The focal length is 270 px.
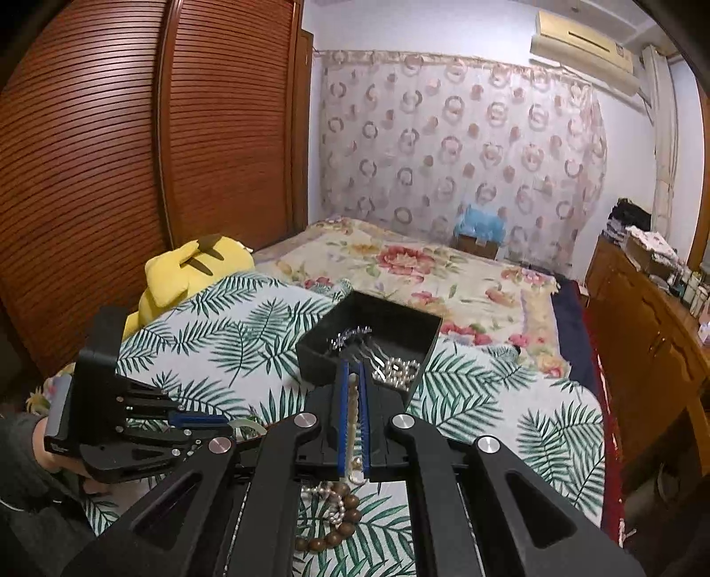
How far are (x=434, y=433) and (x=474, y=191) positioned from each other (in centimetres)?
209.1

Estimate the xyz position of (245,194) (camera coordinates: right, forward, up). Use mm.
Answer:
(-479, 1078, 463)

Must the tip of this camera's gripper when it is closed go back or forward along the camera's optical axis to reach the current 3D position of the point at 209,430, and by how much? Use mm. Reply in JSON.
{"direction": "forward", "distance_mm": 70}

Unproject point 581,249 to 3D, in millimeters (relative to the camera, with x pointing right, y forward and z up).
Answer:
(1723, 1507, 380)

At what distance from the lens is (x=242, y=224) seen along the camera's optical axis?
1.121 m

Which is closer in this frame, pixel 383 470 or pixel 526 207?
pixel 383 470

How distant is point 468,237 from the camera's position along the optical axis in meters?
1.759

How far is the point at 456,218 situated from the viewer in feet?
6.347

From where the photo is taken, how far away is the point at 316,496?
0.193 metres

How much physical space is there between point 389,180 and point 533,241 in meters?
1.210

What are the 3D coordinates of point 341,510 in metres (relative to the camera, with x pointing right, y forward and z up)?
(-0.011, 0.178, -0.175)

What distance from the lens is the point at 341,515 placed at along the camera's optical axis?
6.92 inches

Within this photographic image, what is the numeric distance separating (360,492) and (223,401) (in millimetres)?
179

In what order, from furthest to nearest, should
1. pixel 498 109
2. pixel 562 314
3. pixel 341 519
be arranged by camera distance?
pixel 498 109 > pixel 562 314 > pixel 341 519

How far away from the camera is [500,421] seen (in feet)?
0.828

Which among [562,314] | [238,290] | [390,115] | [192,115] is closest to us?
[238,290]

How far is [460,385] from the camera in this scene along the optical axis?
0.991ft

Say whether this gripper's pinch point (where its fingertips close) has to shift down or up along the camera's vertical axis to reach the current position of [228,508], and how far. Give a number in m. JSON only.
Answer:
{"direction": "down", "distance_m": 0.017}

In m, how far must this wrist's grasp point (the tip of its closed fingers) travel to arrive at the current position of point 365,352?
0.206

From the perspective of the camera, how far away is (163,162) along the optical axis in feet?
2.165

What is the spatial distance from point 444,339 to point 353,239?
1.074 meters

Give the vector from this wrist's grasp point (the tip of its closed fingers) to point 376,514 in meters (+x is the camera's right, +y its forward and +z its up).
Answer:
(0.018, 0.050, -0.146)

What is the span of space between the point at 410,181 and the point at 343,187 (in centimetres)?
59.0

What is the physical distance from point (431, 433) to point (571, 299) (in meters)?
1.341

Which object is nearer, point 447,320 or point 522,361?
point 522,361

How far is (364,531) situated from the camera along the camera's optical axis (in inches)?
6.51

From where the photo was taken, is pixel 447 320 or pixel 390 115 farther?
pixel 390 115
